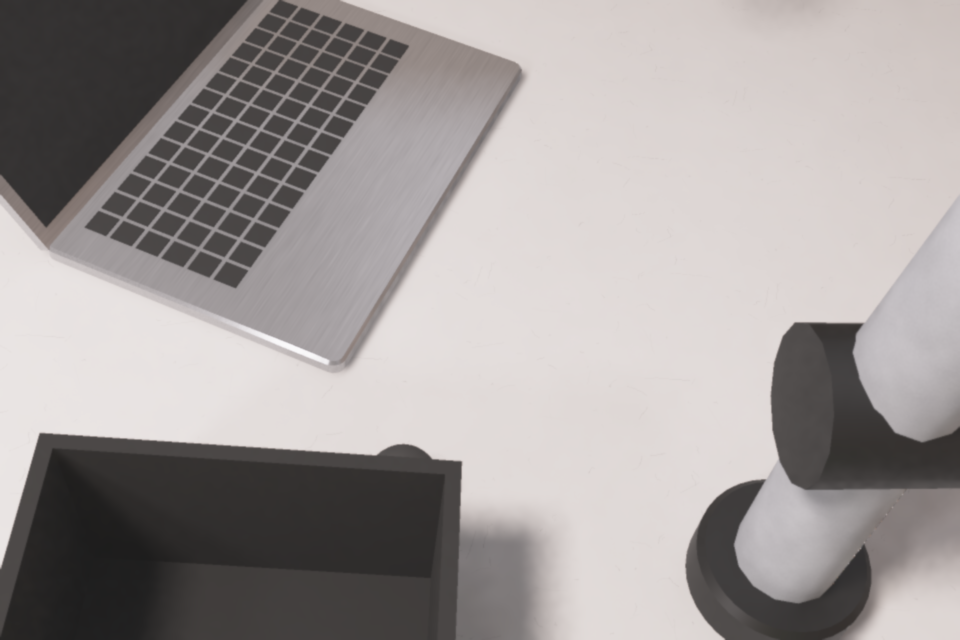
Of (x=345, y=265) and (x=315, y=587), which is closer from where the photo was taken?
(x=315, y=587)

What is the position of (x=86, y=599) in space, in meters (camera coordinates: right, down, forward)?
(-0.210, 0.149, 0.636)

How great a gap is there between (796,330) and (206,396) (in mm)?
363

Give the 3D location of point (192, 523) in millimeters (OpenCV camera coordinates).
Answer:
(-148, 105, 615)

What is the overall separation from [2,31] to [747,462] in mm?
531

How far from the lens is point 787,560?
607 millimetres

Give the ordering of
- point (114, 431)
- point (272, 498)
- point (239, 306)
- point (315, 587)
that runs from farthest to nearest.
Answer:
point (239, 306) > point (114, 431) > point (315, 587) > point (272, 498)

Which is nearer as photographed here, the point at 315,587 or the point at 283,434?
the point at 315,587

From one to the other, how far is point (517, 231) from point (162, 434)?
277mm

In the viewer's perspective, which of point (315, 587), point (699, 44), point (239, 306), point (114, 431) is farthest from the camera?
point (699, 44)

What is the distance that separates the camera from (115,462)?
566 mm

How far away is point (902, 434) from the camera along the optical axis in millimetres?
497

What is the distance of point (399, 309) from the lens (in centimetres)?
77.4

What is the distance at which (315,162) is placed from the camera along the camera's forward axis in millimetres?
827

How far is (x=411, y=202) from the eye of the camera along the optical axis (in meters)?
0.81

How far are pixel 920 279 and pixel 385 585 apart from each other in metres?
0.34

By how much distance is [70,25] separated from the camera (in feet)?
2.56

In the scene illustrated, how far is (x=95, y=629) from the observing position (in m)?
0.63

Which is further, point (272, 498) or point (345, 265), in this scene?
point (345, 265)

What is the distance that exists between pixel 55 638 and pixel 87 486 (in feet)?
0.25

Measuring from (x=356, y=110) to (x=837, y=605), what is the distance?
470 millimetres

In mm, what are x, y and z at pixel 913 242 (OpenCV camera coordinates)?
(310, -55, 852)

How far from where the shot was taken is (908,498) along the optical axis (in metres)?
0.72
